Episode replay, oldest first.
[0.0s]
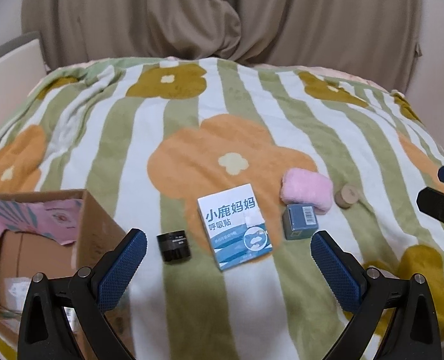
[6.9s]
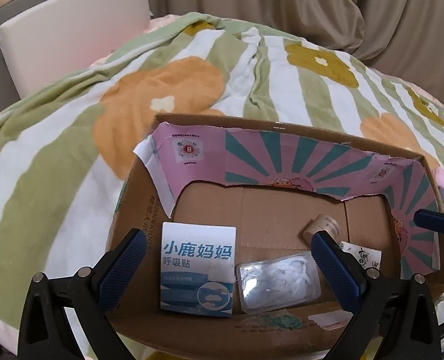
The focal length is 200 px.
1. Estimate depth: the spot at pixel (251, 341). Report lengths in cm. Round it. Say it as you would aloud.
Nine centimetres
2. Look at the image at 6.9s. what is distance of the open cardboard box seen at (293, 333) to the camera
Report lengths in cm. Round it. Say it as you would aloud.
Ten centimetres
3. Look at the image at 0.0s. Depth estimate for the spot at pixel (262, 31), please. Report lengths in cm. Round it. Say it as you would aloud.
Fifty-nine centimetres
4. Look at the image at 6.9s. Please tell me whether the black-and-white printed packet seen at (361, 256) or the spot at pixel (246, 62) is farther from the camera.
The spot at pixel (246, 62)
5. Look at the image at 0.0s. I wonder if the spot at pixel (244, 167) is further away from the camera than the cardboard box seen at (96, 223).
Yep
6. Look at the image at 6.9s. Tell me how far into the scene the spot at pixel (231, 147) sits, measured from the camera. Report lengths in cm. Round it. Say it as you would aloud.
Eighteen centimetres
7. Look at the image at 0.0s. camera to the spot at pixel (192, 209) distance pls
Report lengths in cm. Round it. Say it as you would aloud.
Twenty-five centimetres
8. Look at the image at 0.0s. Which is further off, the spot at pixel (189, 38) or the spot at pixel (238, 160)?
The spot at pixel (189, 38)
